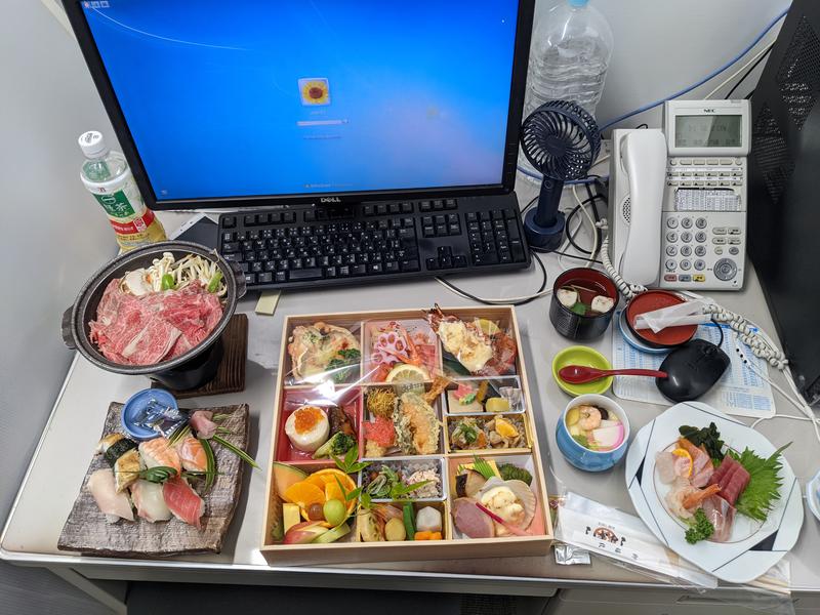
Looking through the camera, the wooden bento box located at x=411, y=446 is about 90 centimetres away.
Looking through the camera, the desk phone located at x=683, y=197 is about 102 centimetres away.
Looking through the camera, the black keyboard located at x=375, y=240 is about 105 centimetres away.
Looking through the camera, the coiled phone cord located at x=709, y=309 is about 100 centimetres away.
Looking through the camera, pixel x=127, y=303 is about 92 centimetres away.
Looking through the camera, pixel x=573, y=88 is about 119 centimetres away.
